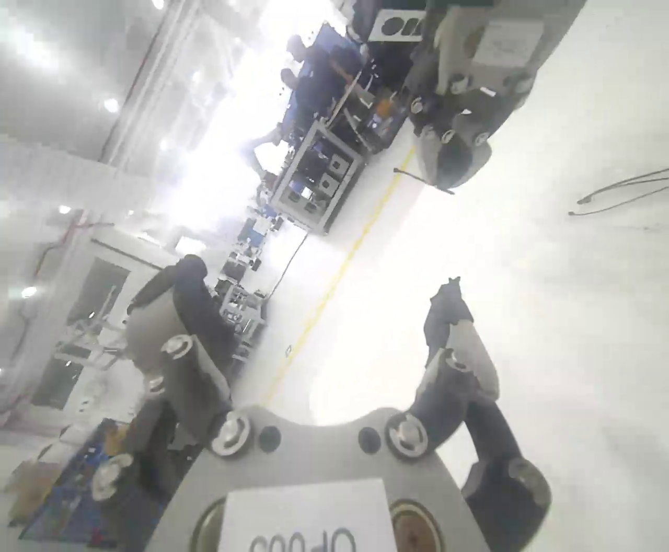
I need the actual distance from the table at pixel (x=574, y=314) to the point at (x=366, y=156), not the on-screen one. 11.2 feet
I need the actual distance from the point at (x=255, y=138) to the point at (x=253, y=163), not the on-screen one. 1.0 feet
I need the actual distance from the point at (x=244, y=494) to the point at (x=152, y=131), not the on-screen one. 23.1 feet
